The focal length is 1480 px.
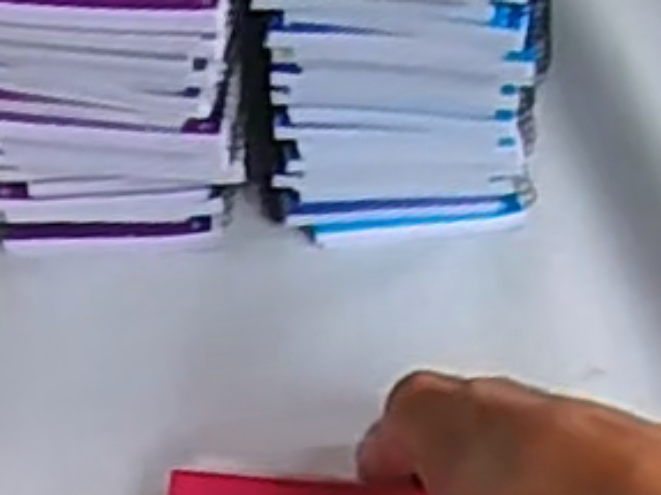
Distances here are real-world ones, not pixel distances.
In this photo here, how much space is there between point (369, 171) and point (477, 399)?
19.3 cm

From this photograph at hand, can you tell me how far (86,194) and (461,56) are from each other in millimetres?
144

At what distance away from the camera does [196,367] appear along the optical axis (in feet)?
1.718

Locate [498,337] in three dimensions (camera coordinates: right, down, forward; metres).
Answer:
(0.060, 0.032, 0.540)

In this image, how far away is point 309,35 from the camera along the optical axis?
526mm

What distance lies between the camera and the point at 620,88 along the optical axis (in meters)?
0.635

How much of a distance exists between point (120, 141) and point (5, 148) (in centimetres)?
4.2

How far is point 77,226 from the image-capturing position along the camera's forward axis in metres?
0.560

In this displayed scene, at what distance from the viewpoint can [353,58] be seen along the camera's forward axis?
0.531 m

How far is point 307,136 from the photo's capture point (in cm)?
55.4

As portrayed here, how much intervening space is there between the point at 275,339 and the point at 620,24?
0.240 m

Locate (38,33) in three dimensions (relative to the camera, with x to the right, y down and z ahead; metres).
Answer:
(-0.099, -0.073, 0.498)

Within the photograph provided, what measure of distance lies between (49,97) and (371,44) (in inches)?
4.49

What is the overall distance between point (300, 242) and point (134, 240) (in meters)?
0.063

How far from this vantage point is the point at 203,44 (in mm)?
499

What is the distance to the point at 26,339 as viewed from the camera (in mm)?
525

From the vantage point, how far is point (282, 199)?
57.3 cm

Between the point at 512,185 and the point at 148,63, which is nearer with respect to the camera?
the point at 148,63

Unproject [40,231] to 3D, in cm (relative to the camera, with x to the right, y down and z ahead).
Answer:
(-11.1, -0.6, 56.1)

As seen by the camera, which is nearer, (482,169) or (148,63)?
(148,63)
